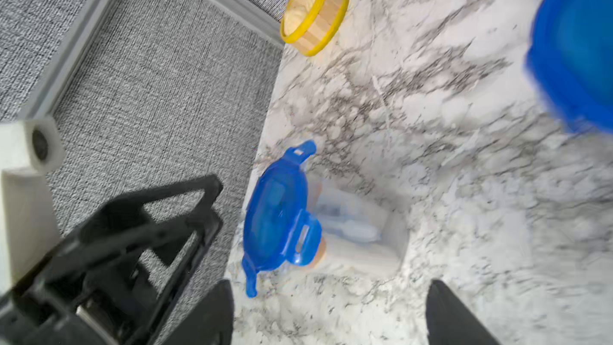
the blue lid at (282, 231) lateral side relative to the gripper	left
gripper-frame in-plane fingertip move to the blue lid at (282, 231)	left: 3.6 cm, down: 6.3 cm
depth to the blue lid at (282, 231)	20.7 cm
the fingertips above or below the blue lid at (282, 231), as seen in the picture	below
